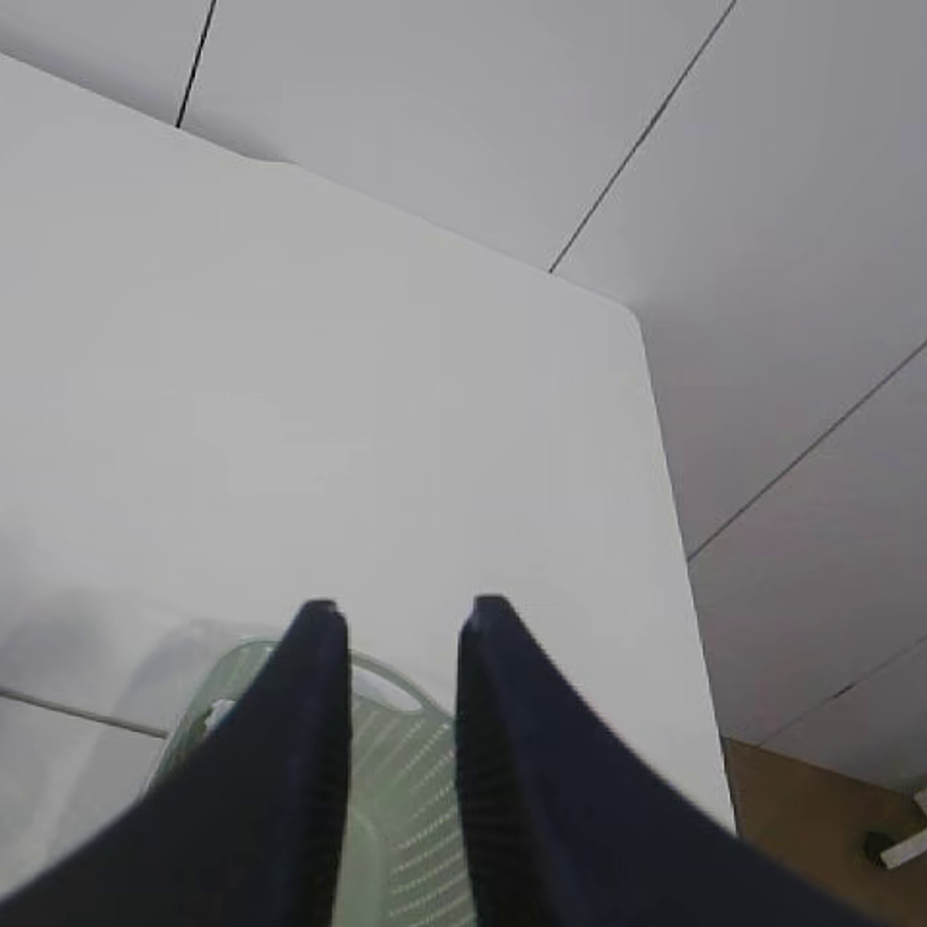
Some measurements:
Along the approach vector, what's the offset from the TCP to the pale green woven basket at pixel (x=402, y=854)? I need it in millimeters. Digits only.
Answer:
259
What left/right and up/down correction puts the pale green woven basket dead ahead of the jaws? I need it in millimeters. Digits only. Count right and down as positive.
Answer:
(5, 335)
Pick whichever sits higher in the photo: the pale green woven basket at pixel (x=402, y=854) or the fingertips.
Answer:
the fingertips
